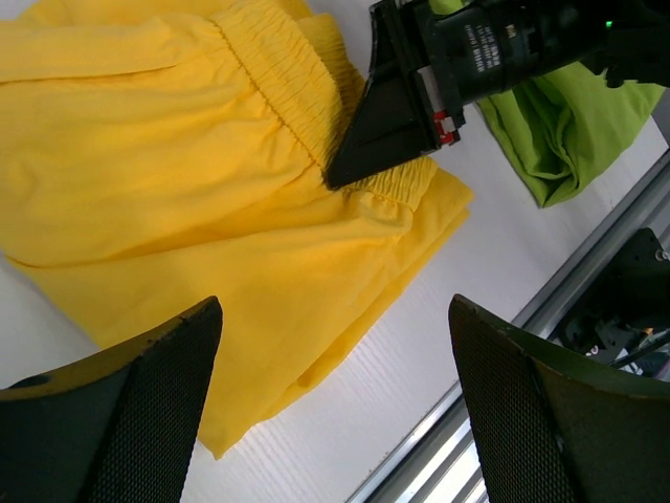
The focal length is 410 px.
I'd like the distance from the camera to the point at [604, 152]. (Unit: inches) Reply in plain English.
Somewhere near 15.4 inches.

What's the depth to the point at [30, 132]? (Unit: inches) Reply in plain English.
8.9 inches, roughly.

How far are the point at [345, 441] and the point at [30, 132] from each other? (Unit: inches) Reply in plain English.
They're about 11.0 inches apart.

Verify: the point at [482, 44] has smaller depth from the camera than the point at [345, 441].
Yes.

How far does the camera sit from the point at [347, 127]? (Unit: inches) Reply in plain English.
That's 12.2 inches.

Depth of the point at [418, 479] from the viewer? (Unit: inches) Reply in plain English.
The depth is 12.7 inches.

Estimate the distance from the camera to the point at [110, 23]. (Unit: inches) Reply in plain English.
I'd say 10.8 inches.

